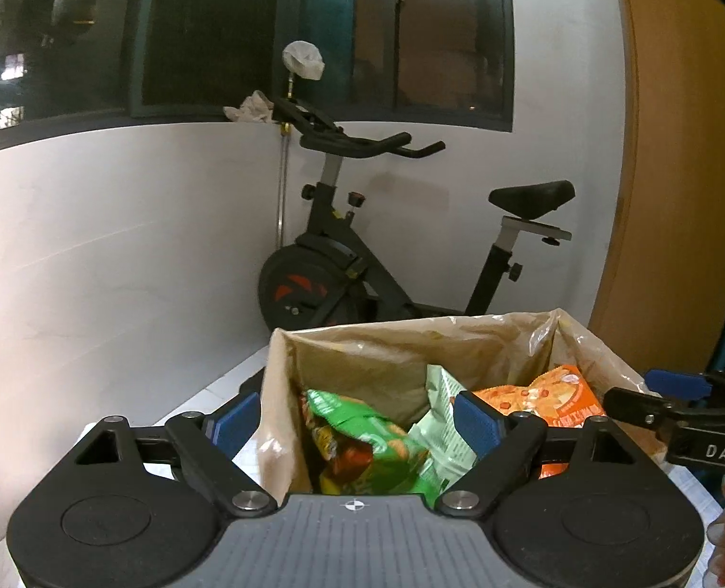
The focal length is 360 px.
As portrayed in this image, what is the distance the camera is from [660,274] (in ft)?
1.583

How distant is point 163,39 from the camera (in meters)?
0.906

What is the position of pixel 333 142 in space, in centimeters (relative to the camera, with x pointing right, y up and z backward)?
(-7.6, 40.6, -89.8)

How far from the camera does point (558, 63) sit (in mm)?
905

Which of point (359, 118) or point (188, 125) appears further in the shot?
point (359, 118)

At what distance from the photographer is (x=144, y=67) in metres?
0.882

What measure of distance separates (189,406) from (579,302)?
58.11 inches

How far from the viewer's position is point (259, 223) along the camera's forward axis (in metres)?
1.424

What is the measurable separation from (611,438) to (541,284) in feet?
4.019

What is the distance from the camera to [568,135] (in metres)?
0.975

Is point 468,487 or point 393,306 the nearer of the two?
point 468,487

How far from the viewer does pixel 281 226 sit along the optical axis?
1.537 m

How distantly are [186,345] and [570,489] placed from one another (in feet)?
4.304

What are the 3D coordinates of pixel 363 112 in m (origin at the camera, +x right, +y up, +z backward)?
(0.004, 0.792, -1.420)

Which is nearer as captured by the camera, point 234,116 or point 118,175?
point 118,175

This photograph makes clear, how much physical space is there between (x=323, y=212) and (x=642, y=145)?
0.945m

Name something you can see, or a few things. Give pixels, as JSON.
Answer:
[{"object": "green snack packet", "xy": [363, 440]}, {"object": "brown paper bag", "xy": [363, 354]}, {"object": "orange snack packet", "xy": [554, 398]}, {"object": "paler green packet", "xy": [439, 417]}]

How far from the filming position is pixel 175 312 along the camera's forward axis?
1.107 metres
